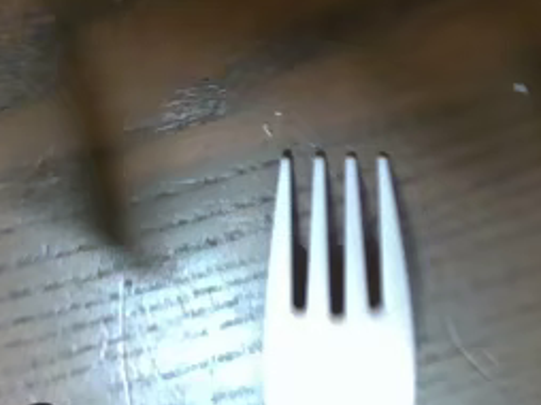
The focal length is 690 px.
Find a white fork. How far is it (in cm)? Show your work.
Location: (335, 357)
Opposite edges: (265, 378), (414, 378)
Apparent size = 414 − 265 = 149 px
True size ≈ 2.6 cm
Depth = focal length × true size ÷ apparent size = 690 × 2.6 ÷ 149 = 12.0 cm
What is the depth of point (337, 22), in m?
0.103
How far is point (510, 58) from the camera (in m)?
0.107
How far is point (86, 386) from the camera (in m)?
0.126
